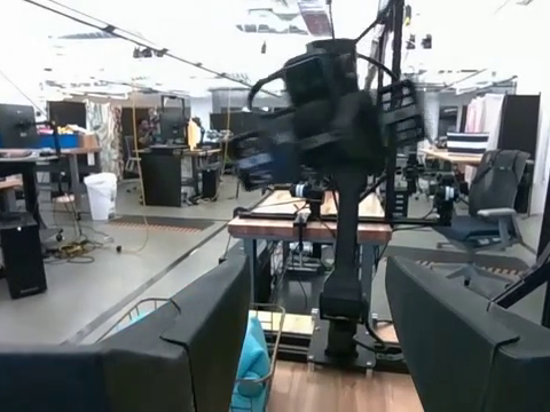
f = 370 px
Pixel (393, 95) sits 13.6 in from the camera.
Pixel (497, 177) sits 116.3 in from the camera.
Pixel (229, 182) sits 269.0 in from the camera.
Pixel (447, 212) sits 69.1 in from the camera.
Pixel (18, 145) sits 150.8 in from the camera.
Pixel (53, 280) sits 130.8 in from the camera.
